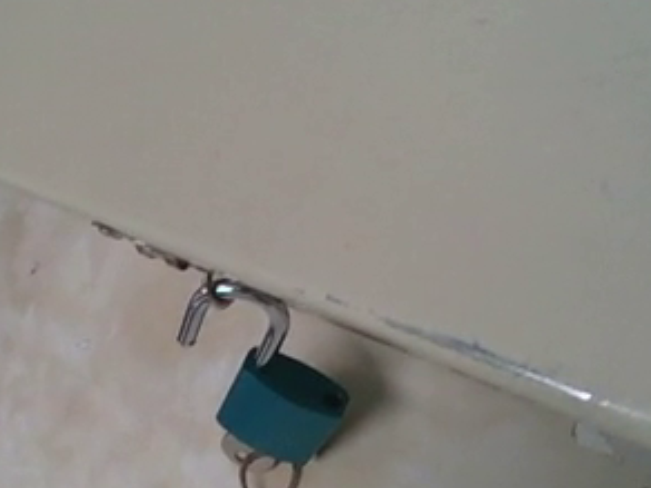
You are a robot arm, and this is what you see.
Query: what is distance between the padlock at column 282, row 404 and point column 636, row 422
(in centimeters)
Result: 11.5cm.
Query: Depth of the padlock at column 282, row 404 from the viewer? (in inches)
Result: 7.3in.
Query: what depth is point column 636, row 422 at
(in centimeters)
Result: 7.8cm.
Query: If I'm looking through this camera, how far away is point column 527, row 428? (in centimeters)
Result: 17.6cm.
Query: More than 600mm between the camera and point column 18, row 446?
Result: No.
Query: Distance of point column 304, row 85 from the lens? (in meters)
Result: 0.124m.
